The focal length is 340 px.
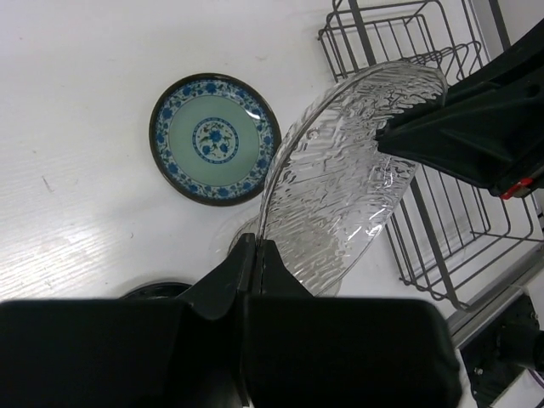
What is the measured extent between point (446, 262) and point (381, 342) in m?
0.56

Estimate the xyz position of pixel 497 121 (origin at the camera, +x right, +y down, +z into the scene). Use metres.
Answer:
(0.130, -0.049, 0.190)

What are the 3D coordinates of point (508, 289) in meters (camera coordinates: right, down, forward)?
(0.420, 0.146, 0.586)

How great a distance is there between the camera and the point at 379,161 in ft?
0.71

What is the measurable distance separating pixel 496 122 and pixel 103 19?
372 millimetres

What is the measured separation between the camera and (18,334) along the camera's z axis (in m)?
0.03

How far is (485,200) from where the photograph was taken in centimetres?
57.4

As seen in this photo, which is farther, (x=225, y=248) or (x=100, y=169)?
(x=225, y=248)

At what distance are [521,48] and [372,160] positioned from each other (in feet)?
0.32

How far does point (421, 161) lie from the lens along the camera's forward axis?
21.5 centimetres

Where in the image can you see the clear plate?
(340, 187)

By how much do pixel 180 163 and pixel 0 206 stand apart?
0.17 m

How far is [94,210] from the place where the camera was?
32.7 cm

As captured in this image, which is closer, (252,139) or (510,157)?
(510,157)

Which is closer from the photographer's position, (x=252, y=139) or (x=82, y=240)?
(x=82, y=240)

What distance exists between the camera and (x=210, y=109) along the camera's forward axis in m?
0.38

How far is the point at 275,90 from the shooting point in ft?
1.38

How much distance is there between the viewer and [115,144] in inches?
13.37
